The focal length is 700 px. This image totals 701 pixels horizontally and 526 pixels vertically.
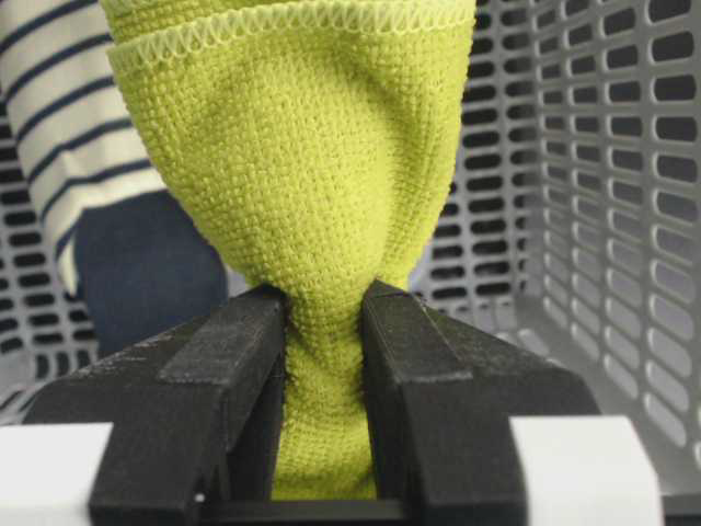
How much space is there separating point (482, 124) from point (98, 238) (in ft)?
0.80

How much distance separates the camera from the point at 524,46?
42.6 cm

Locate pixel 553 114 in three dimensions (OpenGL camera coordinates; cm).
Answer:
(12.6, 8.4, -40.7)

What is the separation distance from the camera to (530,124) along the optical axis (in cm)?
43.8

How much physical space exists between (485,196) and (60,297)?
0.29 m

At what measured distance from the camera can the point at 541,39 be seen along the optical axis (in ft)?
1.32

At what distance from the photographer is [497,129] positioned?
445 millimetres

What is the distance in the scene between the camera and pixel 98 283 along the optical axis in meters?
0.37

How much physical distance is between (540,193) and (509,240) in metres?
0.04

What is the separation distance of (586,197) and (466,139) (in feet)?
0.33

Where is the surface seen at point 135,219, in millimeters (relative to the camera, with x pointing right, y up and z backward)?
(-108, 21, -369)

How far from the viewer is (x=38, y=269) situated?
0.45 metres

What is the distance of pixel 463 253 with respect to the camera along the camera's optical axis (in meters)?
0.48

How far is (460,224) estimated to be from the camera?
1.543 ft

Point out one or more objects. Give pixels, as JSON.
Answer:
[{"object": "yellow cloth", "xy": [297, 197]}]
